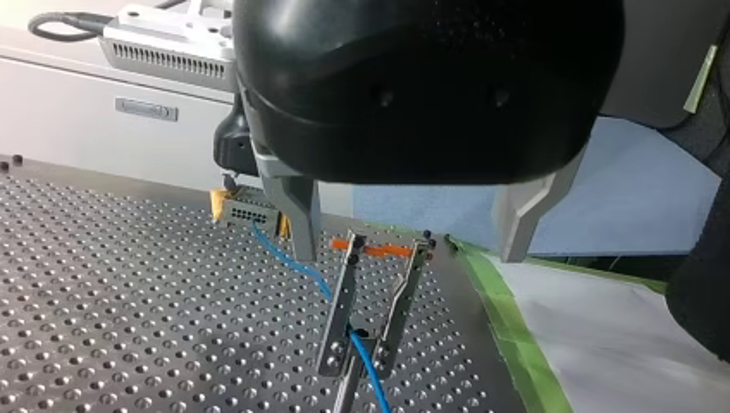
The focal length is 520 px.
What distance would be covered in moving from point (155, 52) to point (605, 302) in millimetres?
561

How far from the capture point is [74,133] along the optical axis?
3.450ft

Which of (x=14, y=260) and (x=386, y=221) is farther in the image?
(x=386, y=221)

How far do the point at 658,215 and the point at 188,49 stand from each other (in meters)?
0.747

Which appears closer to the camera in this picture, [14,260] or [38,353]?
[38,353]

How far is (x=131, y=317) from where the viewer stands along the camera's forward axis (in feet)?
1.268

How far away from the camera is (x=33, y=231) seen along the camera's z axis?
1.541ft

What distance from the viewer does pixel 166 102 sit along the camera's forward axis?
1.054 m

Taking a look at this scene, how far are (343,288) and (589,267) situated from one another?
0.652 meters

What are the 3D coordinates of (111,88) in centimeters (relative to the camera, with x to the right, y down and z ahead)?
(-51.0, -26.4, 103.1)

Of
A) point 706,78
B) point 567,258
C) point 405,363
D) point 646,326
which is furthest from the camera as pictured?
point 706,78

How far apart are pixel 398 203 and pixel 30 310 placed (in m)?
0.520

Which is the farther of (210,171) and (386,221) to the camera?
(210,171)

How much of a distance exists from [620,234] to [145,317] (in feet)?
2.113

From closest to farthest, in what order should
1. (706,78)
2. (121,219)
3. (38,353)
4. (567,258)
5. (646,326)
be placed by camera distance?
(38,353) → (121,219) → (646,326) → (567,258) → (706,78)

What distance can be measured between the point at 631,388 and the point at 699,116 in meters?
0.759

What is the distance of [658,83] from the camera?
1047mm

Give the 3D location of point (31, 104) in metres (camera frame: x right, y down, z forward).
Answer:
(-0.660, -0.232, 1.021)

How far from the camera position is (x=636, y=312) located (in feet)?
2.072

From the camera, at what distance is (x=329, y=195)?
112.9 centimetres

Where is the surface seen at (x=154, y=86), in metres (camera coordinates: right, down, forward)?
(-0.430, -0.270, 1.041)

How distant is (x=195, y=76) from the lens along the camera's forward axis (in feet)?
0.998

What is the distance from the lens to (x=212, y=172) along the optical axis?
3.662ft
